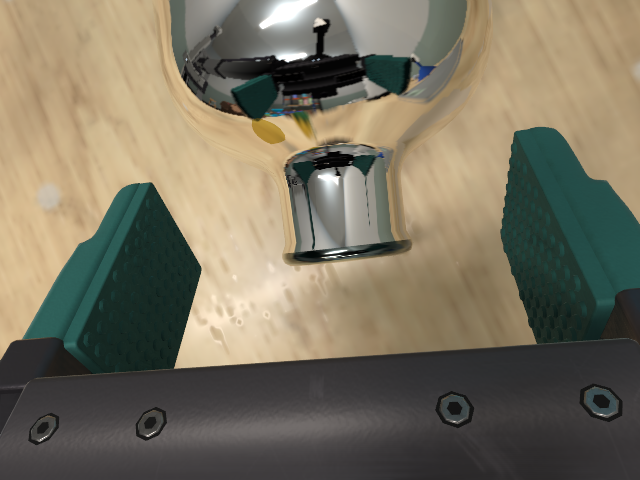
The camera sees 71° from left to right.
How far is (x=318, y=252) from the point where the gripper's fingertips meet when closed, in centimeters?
1.9

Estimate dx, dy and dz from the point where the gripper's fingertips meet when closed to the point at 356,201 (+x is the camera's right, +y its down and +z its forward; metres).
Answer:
(0.008, -0.004, 0.013)

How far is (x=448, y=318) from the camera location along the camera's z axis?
21.6 centimetres

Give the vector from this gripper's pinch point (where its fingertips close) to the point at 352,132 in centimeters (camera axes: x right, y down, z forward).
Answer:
(0.6, -2.3, 0.4)

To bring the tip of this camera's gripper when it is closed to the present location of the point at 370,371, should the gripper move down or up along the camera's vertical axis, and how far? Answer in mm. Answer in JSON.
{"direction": "down", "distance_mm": 28}

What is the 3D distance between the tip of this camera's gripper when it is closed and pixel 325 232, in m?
0.015

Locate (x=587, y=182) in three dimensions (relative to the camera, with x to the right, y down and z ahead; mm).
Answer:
(55, -12, 92)

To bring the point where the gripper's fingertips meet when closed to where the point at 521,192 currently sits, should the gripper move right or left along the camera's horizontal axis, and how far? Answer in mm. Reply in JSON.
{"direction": "right", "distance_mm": 45}

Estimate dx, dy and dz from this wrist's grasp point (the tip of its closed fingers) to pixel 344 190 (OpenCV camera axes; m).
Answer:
(0.004, -0.007, 0.013)

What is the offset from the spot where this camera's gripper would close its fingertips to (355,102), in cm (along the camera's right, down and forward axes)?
(0.6, -2.9, -0.6)

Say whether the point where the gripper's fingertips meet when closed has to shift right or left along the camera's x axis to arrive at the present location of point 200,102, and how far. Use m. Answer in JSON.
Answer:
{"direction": "left", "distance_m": 0.040}

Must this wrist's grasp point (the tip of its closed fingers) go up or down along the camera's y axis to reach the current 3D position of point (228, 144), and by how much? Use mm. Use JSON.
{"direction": "up", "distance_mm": 23}

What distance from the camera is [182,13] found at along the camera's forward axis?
0.408 ft

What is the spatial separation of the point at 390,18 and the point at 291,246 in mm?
75

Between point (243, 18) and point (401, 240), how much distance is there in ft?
0.265

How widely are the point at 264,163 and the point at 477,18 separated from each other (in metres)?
0.078

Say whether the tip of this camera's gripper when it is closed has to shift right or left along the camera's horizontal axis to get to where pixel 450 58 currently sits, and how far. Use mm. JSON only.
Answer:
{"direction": "right", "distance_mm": 33}

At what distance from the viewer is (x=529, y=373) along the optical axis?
2.40 inches

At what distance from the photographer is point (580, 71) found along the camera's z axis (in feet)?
0.677

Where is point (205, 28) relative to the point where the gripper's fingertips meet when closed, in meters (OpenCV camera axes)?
(-0.034, -0.047, -0.011)
